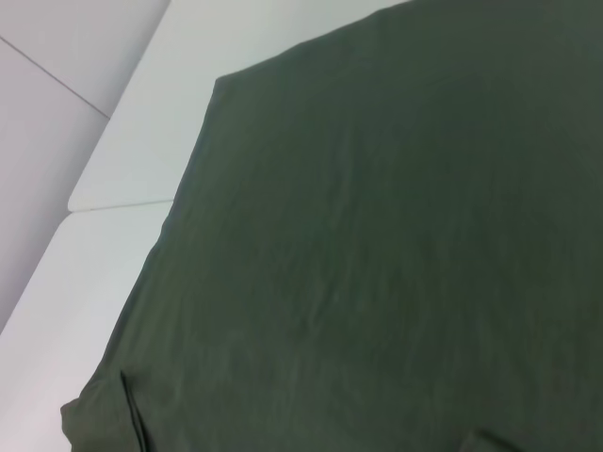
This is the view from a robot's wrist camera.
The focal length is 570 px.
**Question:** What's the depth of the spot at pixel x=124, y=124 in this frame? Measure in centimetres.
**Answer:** around 86.3 cm

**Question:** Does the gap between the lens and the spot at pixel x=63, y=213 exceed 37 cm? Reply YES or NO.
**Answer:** YES

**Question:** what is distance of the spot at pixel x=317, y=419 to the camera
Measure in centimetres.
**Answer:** around 38.3 cm

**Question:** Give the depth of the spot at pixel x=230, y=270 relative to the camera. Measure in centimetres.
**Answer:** around 52.3 cm

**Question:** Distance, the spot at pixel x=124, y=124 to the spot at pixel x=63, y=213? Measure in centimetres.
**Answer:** around 17.1 cm

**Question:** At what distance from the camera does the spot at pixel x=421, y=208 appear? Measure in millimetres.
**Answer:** around 421 mm

